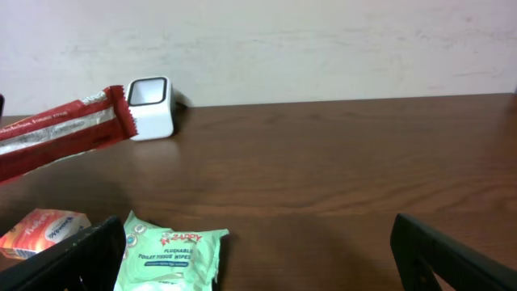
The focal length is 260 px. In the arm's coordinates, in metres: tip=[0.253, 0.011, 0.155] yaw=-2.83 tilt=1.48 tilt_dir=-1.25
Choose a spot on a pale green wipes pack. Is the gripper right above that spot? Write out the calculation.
Pale green wipes pack: at (171, 258)
Going straight down, the gripper lands: below the image
Offset right in the image: about -0.090 m
Offset up in the image: about 0.093 m
Image right, in the arm's axes = (cos(yaw), sin(yaw)) = (cos(-2.83), sin(-2.83)) = (-0.952, -0.307)
Image up, in the arm's axes = (-sin(yaw), cos(yaw)) = (0.307, -0.952)
Move = offset right * image right + offset up * image up = -0.090 * (-0.952, -0.307) + 0.093 * (0.307, -0.952) = (0.114, -0.061) m
Target = tip + move = (0.253, 0.011) + (0.114, -0.061) = (0.367, -0.050) m
Length of the move = sqrt(0.114^2 + (-0.061)^2) = 0.129 m
Lined up (within 0.02 m)? 0.129 >= 0.02, so no
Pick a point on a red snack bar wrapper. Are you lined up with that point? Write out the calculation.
Red snack bar wrapper: at (86, 124)
Going straight down, the gripper lands: below the image
Offset right in the image: about -0.129 m
Offset up in the image: about 0.113 m
Image right, in the arm's axes = (cos(yaw), sin(yaw)) = (cos(-2.83), sin(-2.83)) = (-0.952, -0.307)
Image up, in the arm's axes = (-sin(yaw), cos(yaw)) = (0.307, -0.952)
Move = offset right * image right + offset up * image up = -0.129 * (-0.952, -0.307) + 0.113 * (0.307, -0.952) = (0.157, -0.068) m
Target = tip + move = (0.253, 0.011) + (0.157, -0.068) = (0.410, -0.057) m
Length of the move = sqrt(0.157^2 + (-0.068)^2) = 0.171 m
Lined up (within 0.02 m)? 0.171 >= 0.02, so no
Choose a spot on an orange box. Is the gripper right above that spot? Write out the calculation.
Orange box: at (47, 225)
Going straight down, the gripper lands: below the image
Offset right in the image: about -0.237 m
Offset up in the image: about 0.134 m
Image right, in the arm's axes = (cos(yaw), sin(yaw)) = (cos(-2.83), sin(-2.83)) = (-0.952, -0.307)
Image up, in the arm's axes = (-sin(yaw), cos(yaw)) = (0.307, -0.952)
Move = offset right * image right + offset up * image up = -0.237 * (-0.952, -0.307) + 0.134 * (0.307, -0.952) = (0.267, -0.055) m
Target = tip + move = (0.253, 0.011) + (0.267, -0.055) = (0.520, -0.044) m
Length of the move = sqrt(0.267^2 + (-0.055)^2) = 0.273 m
Lined up (within 0.02 m)? 0.273 >= 0.02, so no
